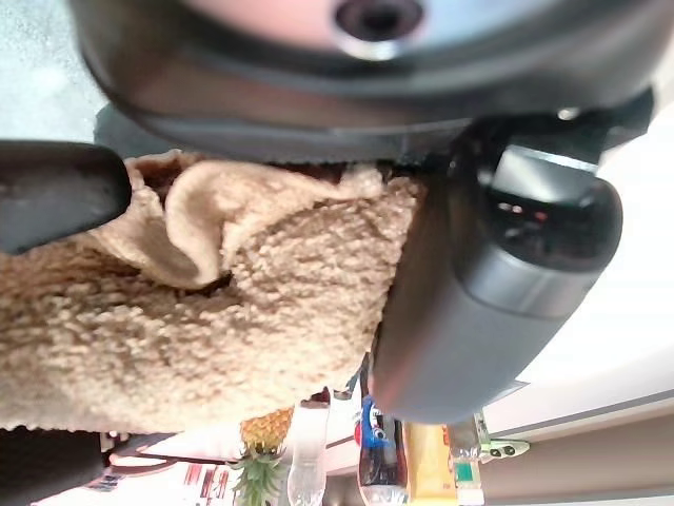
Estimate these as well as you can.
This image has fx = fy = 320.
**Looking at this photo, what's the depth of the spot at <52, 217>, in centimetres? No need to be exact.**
7 cm.

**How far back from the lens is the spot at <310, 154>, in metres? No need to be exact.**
Depth: 0.06 m.

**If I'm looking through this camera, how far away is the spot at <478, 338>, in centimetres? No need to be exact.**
It's roughly 7 cm from the lens.

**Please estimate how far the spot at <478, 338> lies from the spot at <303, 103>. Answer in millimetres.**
Around 58 mm.

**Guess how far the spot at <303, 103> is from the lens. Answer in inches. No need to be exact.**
The spot at <303, 103> sits about 2 in away.

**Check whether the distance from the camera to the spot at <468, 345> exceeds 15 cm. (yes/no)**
No.

